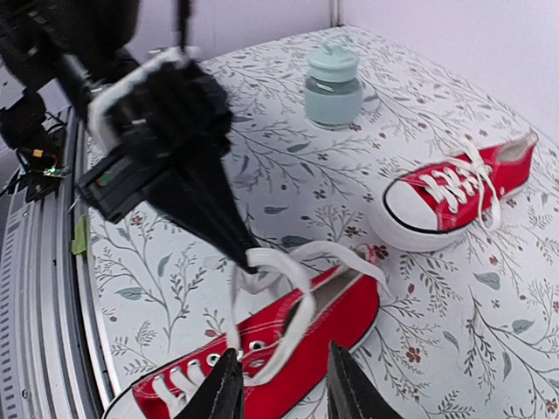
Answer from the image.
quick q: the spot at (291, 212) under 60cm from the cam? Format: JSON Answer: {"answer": true}
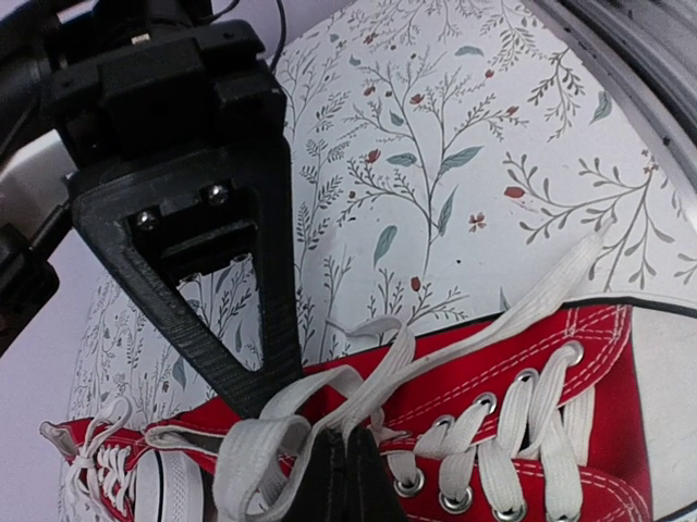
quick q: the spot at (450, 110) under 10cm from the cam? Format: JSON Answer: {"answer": false}
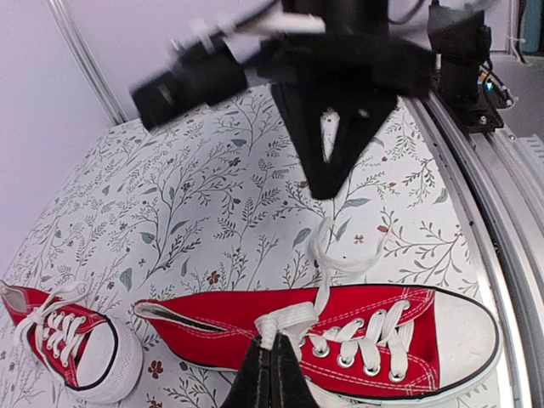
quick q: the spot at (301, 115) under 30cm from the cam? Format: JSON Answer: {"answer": true}
